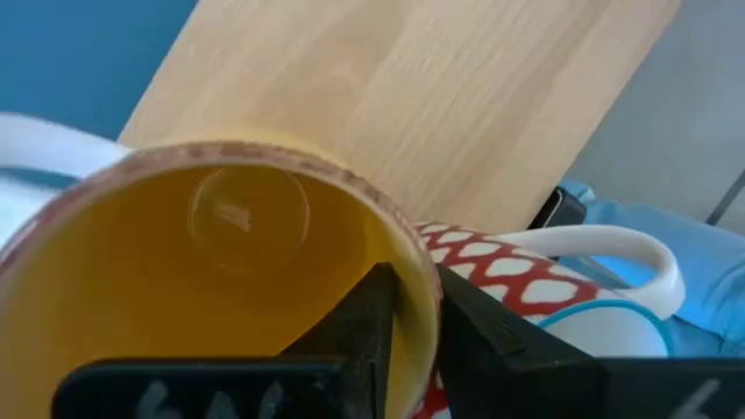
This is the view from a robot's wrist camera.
**Question:** how far sideways is the wooden board located at (396, 105) from the tool tip
Tell me briefly.
**Answer:** Should be 0.001 metres to the left.

**Question:** Test item: indicate whether the white mug located at (605, 326) is located left or right of the gripper. Answer in a sentence.
**Answer:** I'd say right.

**Question:** Estimate the vertical offset, in the end effector's frame, from the end-effector axis to the white mug located at (605, 326). Answer in a sentence.
**Answer:** Go 0.005 metres down.

**Question:** In the image seen by the wrist camera, must the arm shift upward or downward to aim at the wooden board located at (396, 105)? Tell me briefly.
**Answer:** Looks like up.

**Question:** how much further does the gripper need to advance to be level with the wooden board located at (396, 105)
Tell me briefly.
**Answer:** Close to 0.082 metres.

**Question:** Report the depth value at the white mug located at (605, 326). Tell me briefly.
**Answer:** 0.097 metres from the camera.

